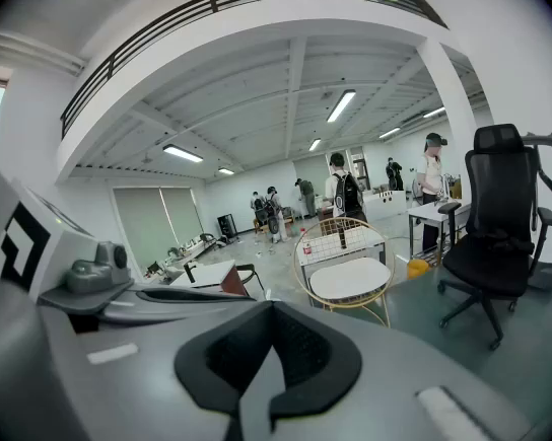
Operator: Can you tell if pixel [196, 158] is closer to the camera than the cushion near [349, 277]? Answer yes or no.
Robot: no
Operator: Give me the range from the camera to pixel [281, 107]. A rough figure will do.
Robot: 2.6m, roughly.
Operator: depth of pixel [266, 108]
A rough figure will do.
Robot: I'd say 2.5m.
